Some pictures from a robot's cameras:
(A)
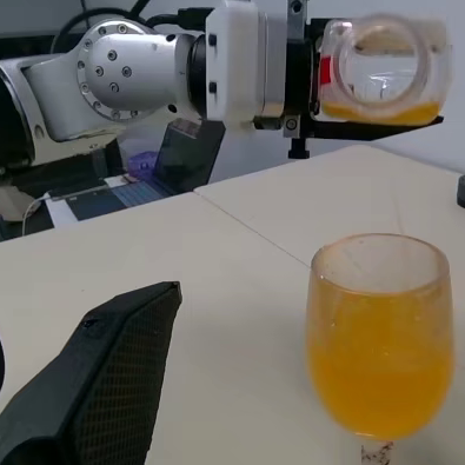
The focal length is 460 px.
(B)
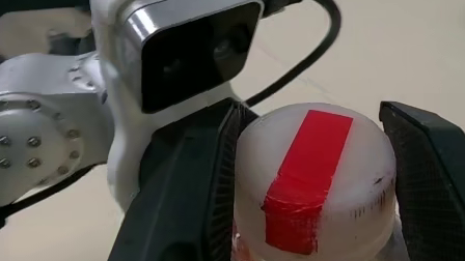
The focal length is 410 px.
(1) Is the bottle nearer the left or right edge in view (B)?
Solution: right
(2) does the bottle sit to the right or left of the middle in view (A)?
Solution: right
